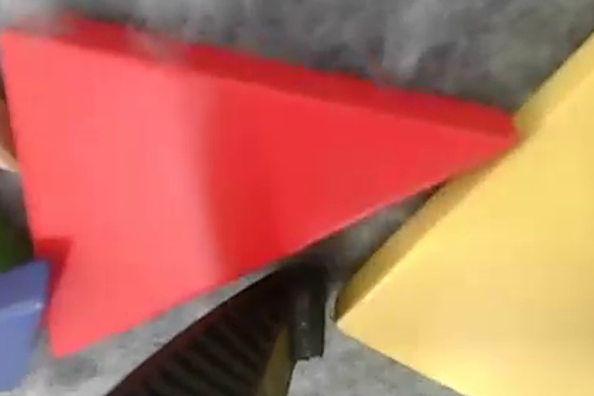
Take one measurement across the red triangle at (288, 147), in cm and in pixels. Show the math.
Physical size ≈ 7.1 cm
Endpoints: (24, 194), (497, 110)
Apparent size = √((497 − 24)² + (194 − 110)²) = 480 px
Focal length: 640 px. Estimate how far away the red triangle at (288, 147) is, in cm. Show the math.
Distance = focal length × physical size ÷ apparent size = 640 × 7.1 ÷ 480 = 9.5 cm
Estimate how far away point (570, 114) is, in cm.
8.7
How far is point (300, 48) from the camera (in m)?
0.09
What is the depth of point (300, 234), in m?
0.10
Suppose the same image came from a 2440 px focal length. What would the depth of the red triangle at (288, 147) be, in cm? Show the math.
Distance = focal length × physical size ÷ apparent size = 2440 × 7.1 ÷ 480 = 36.1 cm
